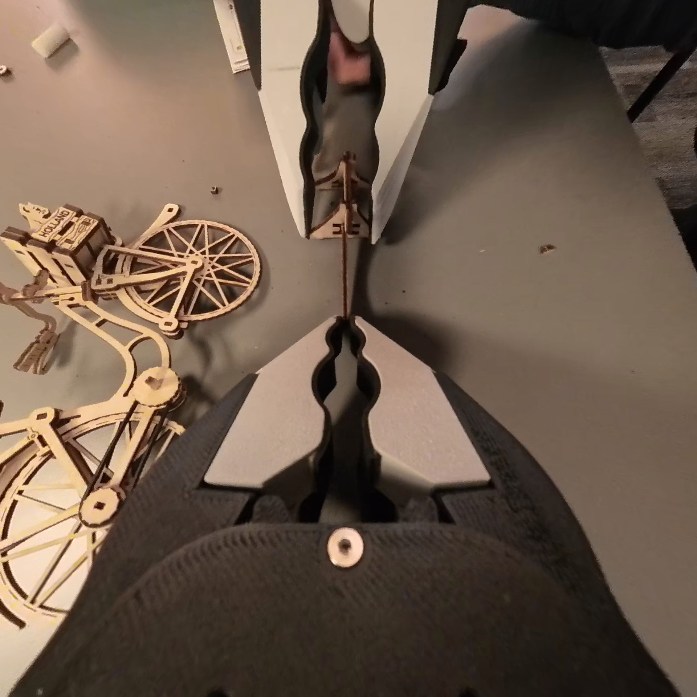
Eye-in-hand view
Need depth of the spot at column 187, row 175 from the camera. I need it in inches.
7.4 in
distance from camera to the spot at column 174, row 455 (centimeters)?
7.0 cm
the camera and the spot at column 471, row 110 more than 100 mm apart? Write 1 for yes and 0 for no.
1
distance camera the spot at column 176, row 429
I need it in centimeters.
12.1 cm
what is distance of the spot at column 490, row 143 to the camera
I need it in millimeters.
184 mm
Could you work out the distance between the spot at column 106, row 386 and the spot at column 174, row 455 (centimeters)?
11.6 cm
